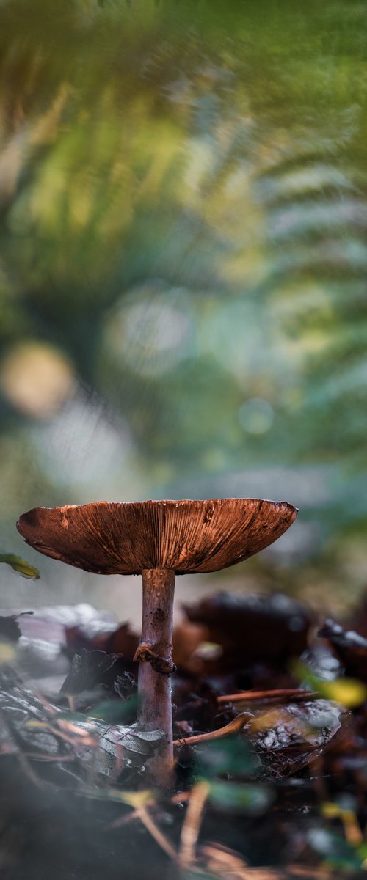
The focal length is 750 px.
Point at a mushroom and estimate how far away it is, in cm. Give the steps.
Pixel: (157, 564)
Edge pixels: (154, 780), (164, 501)
Size in pixels = √((164 − 154)² + (780 − 501)²) = 279 px
Real size ≈ 9.0 cm
Distance = focal length × real size / size in pixels = 750 × 9.0 / 279 = 24.2 cm
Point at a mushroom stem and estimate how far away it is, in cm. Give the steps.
Pixel: (158, 667)
Edge pixels: (155, 568), (159, 783)
Size in pixels = √((159 − 155)² + (783 − 568)²) = 215 px
Real size ≈ 7.0 cm
Distance = focal length × real size / size in pixels = 750 × 7.0 / 215 = 24.4 cm
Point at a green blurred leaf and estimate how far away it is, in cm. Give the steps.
Pixel: (227, 757)
Edge pixels: (197, 757), (258, 757)
Size in pixels = 258 − 197 = 61 px
Real size ≈ 1.8 cm
Distance = focal length × real size / size in pixels = 750 × 1.8 / 61 = 22.1 cm
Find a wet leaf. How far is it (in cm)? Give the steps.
Pixel: (87, 670)
Edge pixels: (61, 692), (114, 654)
Size in pixels = √((114 − 61)² + (692 − 654)²) = 65 px
Real size ≈ 2.2 cm
Distance = focal length × real size / size in pixels = 750 × 2.2 / 65 = 25.4 cm
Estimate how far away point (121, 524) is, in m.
0.226
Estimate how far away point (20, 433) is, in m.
0.378
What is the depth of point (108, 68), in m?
0.377
